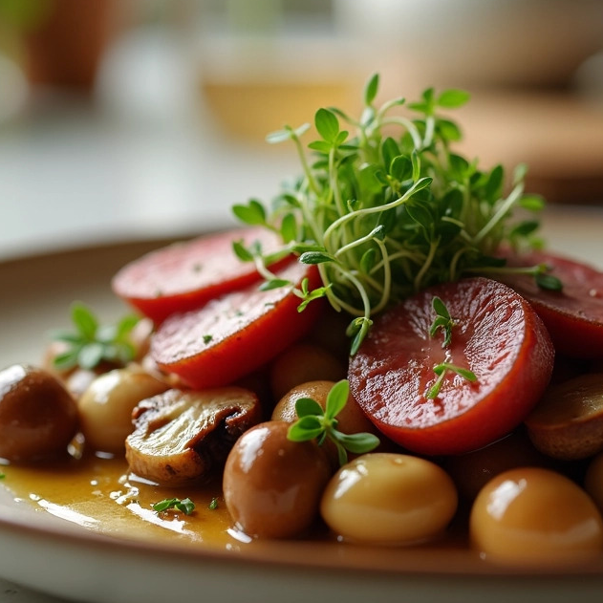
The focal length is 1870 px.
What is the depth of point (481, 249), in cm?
45.7
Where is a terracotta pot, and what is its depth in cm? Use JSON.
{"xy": [74, 4], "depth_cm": 101.9}
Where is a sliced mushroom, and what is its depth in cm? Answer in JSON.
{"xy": [188, 432], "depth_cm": 42.9}
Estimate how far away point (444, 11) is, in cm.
87.1
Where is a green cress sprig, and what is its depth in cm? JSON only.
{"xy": [389, 206], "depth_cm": 42.5}
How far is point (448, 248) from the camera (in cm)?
44.8
